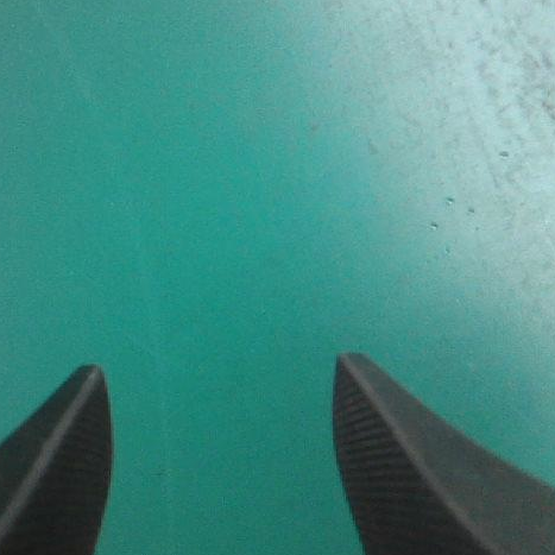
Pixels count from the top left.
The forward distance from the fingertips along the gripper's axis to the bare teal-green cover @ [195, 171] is 0.222 m.
